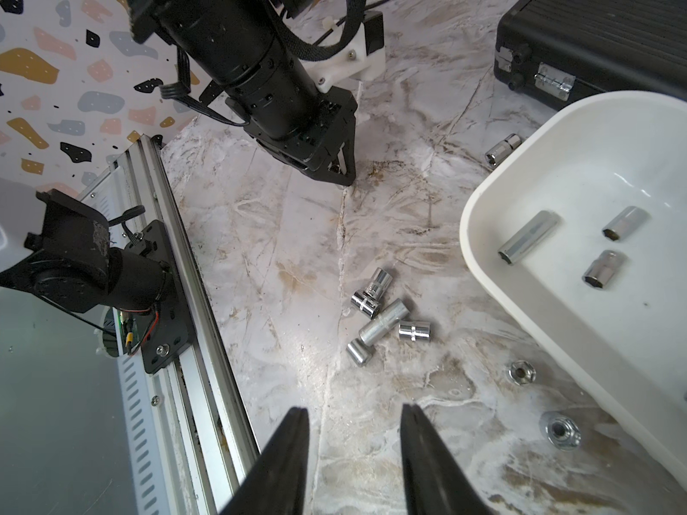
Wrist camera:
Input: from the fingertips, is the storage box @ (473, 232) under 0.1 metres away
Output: No
